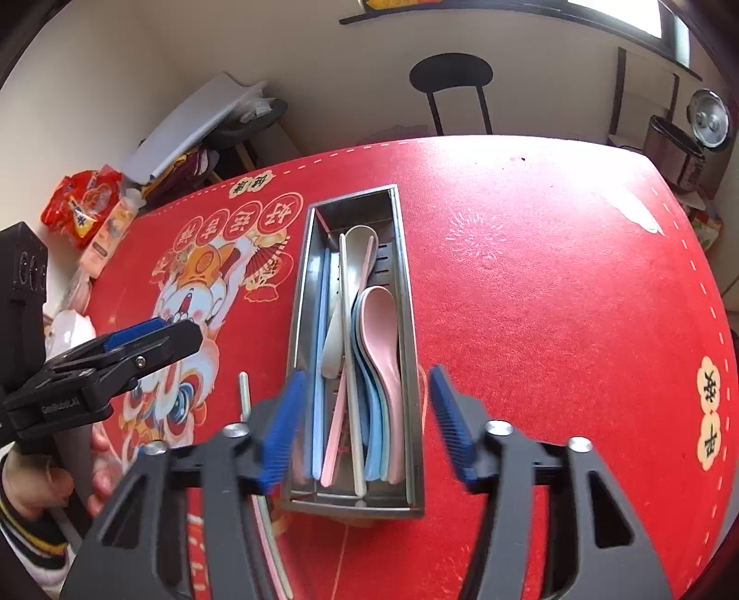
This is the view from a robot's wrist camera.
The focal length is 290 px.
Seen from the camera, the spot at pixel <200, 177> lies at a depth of 73 cm.
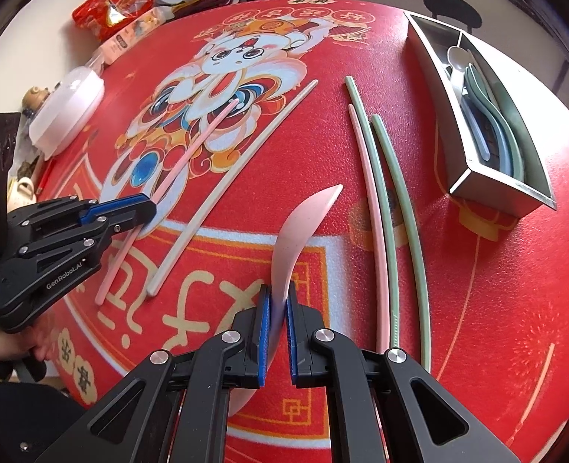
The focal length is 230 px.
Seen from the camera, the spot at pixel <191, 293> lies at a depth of 14 cm.
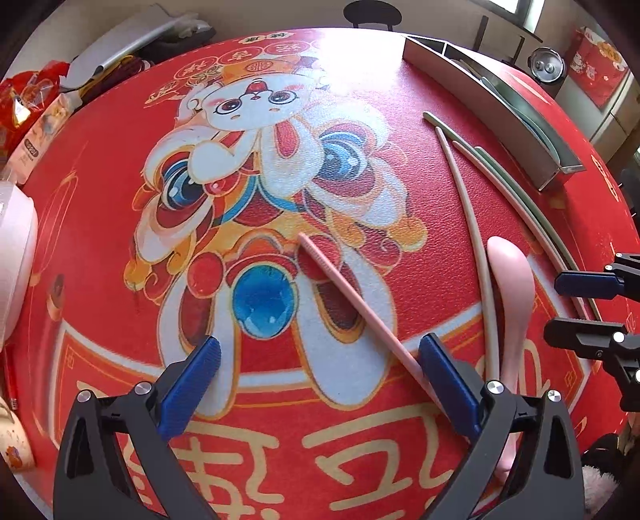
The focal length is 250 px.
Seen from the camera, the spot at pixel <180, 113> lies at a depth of 20 cm.
